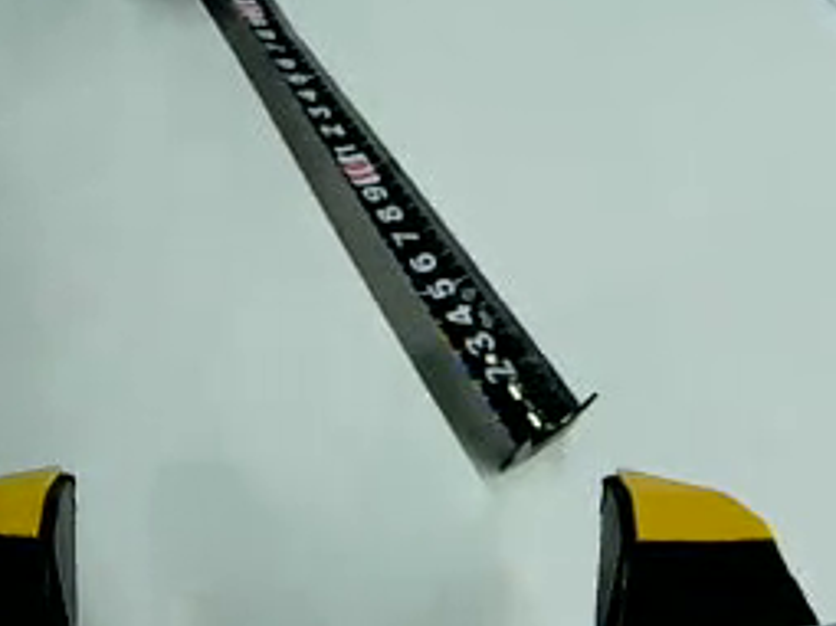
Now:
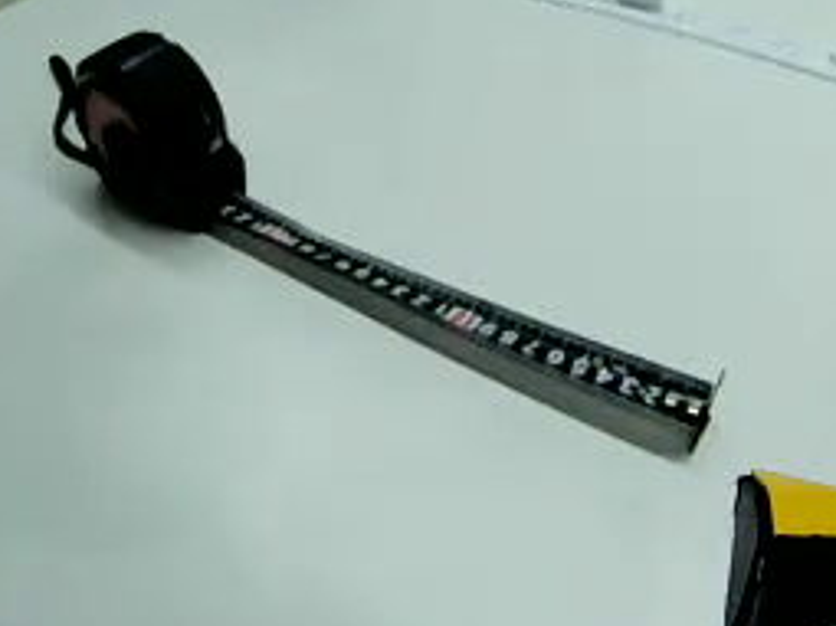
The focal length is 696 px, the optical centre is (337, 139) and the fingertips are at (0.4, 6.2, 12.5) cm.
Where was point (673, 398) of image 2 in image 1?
[520, 391]
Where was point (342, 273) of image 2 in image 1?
[281, 71]
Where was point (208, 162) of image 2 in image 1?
out of view
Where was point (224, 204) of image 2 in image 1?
out of view
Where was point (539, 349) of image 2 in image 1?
[413, 243]
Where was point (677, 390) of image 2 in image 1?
[532, 385]
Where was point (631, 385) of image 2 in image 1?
[483, 344]
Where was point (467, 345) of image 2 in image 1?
[346, 200]
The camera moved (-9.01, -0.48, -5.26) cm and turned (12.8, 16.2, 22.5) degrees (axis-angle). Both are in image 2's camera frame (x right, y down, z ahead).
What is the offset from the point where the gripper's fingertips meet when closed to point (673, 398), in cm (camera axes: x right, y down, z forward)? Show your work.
In image 1: (520, 391)
Lens distortion: too large to triangulate
Depth by eye ~ 21.4 cm
Right of the camera ~ 11.9 cm
Down from the camera ~ 9.2 cm
Offset = (right, down, depth) - fingertips = (11.9, 9.2, 21.4) - (0.4, 6.2, 12.5) = (11.5, 3.0, 8.9) cm
Between the fingers? no
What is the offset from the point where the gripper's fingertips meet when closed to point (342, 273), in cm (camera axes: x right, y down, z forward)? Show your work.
In image 1: (281, 71)
Lens distortion: small
Corrected for the turn = (281, 71) rotated by (-12.8, -16.2, -22.5) degrees = (84, 294)
Parallax in x = 84 - 342 = -258 px
Pixels from centre = 84 - 337 = -253 px
Depth = (focal length * move right - pixels from centre * move ahead) / parallax = (696 * (-9.01) - (-253) * (-5.26)) / (-258) = (-6270.96 - 1330.78) / (-258) = -7601.74 / (-258) = 29.5 cm
Right of the camera = (x - centre x) * depth / focal length = (342 - 337) * 29.5 / 696 = 0.2 cm
Down from the camera = (y - centre y) * depth / focal length = (273 - 139) * 29.5 / 696 = 5.7 cm
Offset = (right, down, depth) - fingertips = (0.2, 5.7, 29.5) - (0.4, 6.2, 12.5) = (-0.2, -0.5, 17.0) cm
Between the fingers? no
